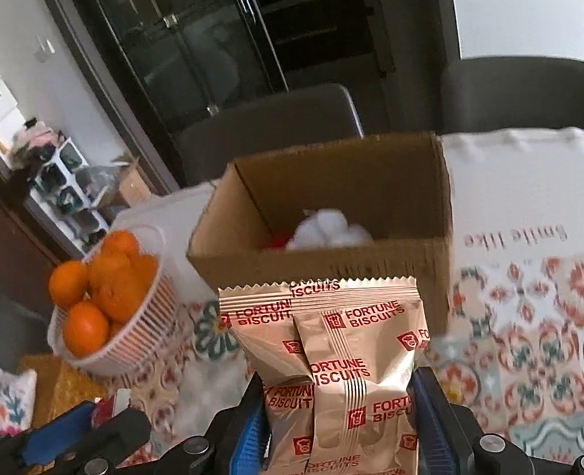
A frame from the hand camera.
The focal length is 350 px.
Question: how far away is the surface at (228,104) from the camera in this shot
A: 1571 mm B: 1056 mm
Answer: A: 1571 mm

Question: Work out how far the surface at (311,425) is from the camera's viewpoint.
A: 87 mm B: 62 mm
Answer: A: 87 mm

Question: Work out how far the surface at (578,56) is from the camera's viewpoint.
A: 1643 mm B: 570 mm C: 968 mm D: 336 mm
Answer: C: 968 mm

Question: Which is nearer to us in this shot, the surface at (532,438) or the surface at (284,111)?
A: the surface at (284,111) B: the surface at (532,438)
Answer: B: the surface at (532,438)

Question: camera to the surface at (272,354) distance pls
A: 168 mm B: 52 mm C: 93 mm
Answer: C: 93 mm

